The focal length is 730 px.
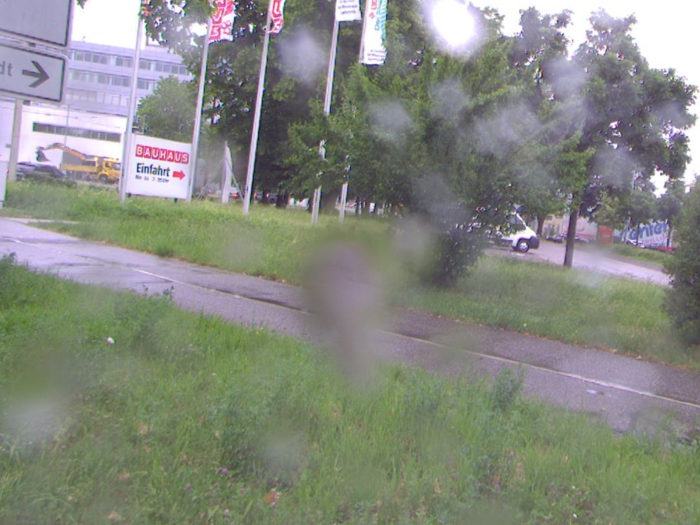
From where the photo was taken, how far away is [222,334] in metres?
7.56

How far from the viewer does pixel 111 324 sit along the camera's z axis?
6.98m

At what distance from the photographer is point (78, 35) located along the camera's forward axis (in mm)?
8175

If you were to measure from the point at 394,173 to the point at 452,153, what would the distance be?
1.19 m

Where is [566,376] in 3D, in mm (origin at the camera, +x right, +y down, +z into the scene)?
(2272, 1165, 7490)

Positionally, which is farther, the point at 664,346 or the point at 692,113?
the point at 692,113

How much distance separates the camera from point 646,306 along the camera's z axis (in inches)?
497

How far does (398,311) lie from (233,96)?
4315cm

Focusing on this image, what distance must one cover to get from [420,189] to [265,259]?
416 cm

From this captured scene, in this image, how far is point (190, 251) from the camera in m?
15.5

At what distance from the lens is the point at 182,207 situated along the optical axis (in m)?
26.0

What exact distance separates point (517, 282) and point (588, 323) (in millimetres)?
4459

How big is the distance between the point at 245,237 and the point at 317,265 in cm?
341

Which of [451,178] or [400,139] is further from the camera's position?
[400,139]

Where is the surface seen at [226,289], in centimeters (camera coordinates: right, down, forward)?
(-181, 39, 1170)

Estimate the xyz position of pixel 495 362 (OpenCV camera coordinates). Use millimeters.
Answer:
(1581, 1059, 7858)

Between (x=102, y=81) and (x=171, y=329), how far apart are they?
2749 mm

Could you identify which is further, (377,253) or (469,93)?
(377,253)

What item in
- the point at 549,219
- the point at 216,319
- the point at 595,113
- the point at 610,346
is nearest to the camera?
the point at 216,319

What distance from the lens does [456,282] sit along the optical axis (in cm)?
1348

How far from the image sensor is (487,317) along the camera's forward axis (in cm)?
1059

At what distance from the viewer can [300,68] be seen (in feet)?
154

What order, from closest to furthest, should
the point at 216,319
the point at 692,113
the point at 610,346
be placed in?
the point at 216,319 < the point at 610,346 < the point at 692,113
